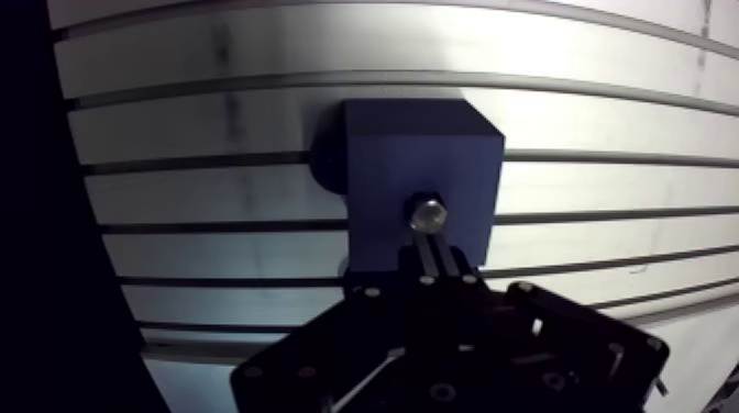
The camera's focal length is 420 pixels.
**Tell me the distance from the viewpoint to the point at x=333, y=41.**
228 mm

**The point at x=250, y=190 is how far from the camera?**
274 mm

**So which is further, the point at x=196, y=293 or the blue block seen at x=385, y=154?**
the point at x=196, y=293

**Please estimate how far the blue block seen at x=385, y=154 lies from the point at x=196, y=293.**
210 mm

